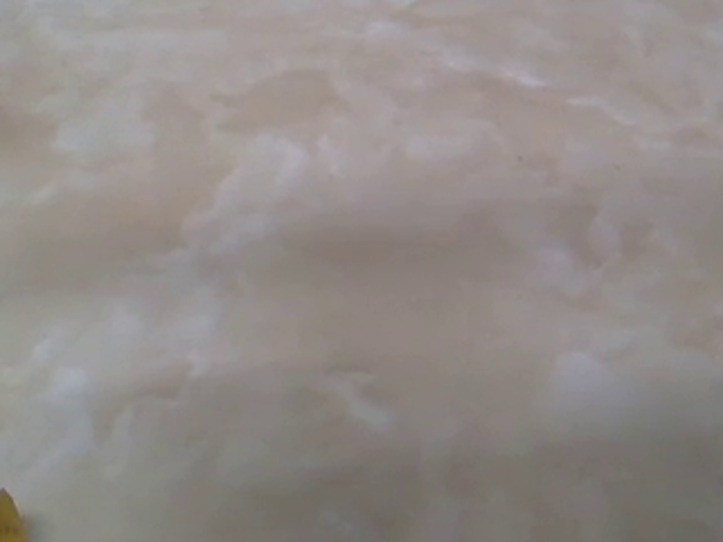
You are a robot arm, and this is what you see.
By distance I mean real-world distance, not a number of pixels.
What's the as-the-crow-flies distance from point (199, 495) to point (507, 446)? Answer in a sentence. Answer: I'd say 64 mm.
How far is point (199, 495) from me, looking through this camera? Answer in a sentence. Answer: Its depth is about 187 mm.
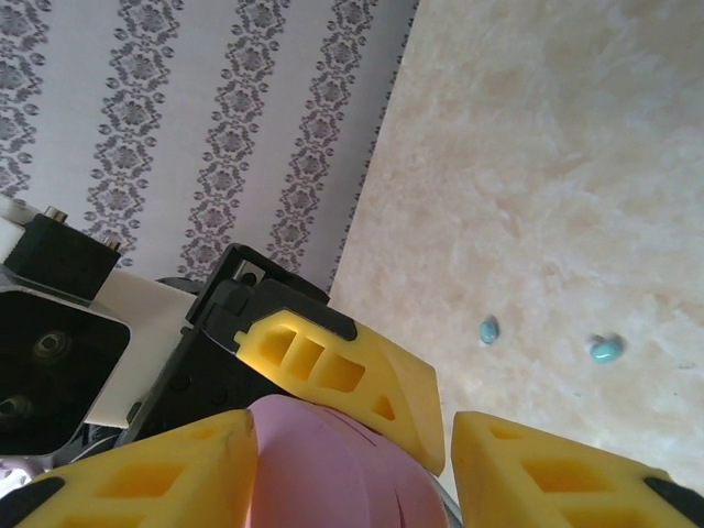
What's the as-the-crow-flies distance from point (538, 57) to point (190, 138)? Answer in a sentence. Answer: I'd say 461 mm.
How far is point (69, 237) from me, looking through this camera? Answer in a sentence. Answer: Its depth is about 115 mm.
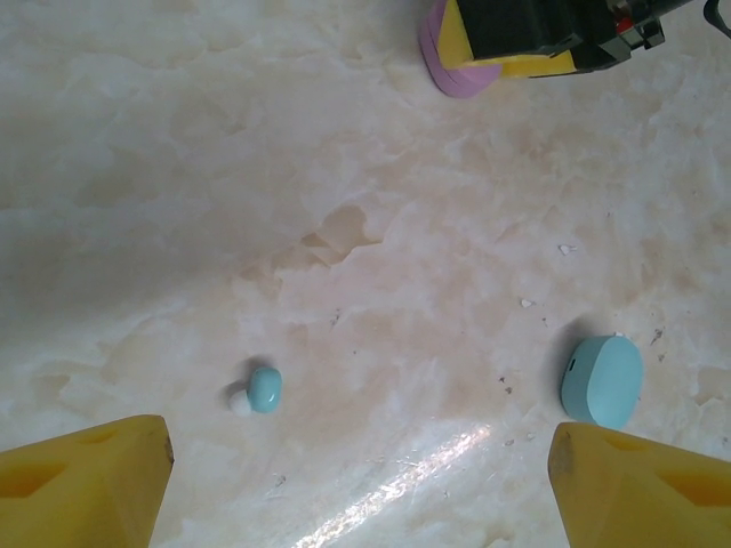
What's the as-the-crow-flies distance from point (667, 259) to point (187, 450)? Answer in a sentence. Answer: I'd say 353 mm.
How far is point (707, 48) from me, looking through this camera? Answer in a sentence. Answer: Its depth is about 394 mm.
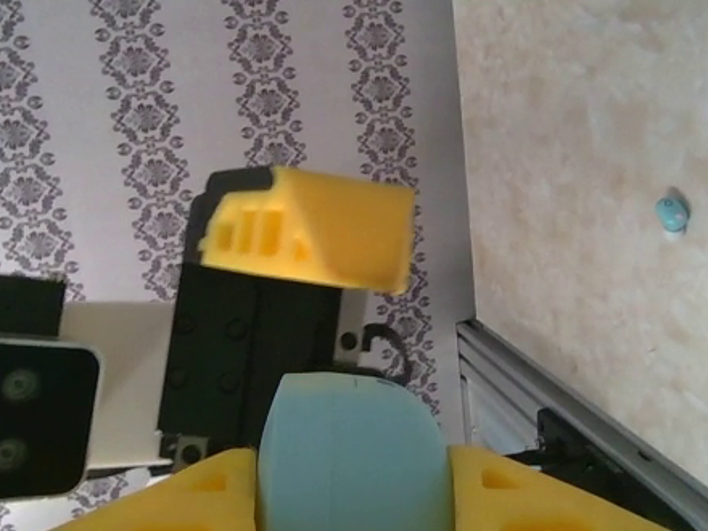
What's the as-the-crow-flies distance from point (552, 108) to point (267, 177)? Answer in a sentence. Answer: I'd say 421 mm.
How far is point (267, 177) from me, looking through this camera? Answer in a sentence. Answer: Its depth is about 153 mm.
